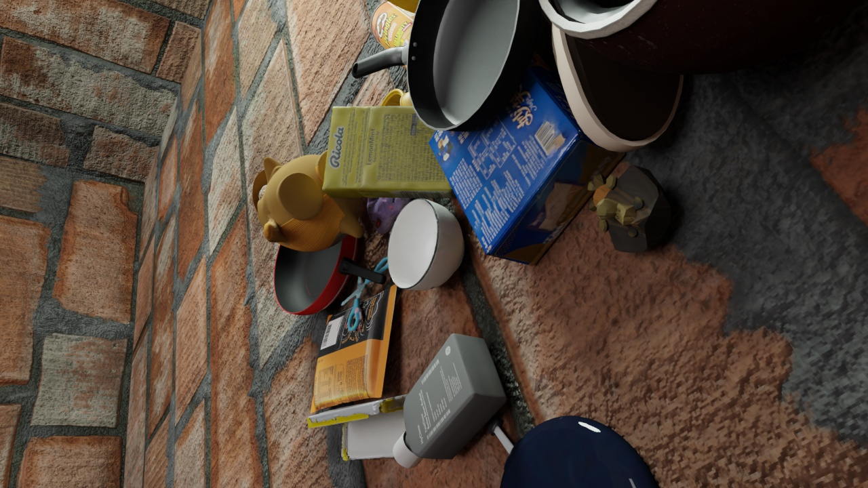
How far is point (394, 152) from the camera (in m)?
0.799
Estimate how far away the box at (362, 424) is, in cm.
82.8
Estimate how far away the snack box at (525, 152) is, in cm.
66.8
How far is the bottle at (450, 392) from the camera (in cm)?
69.1
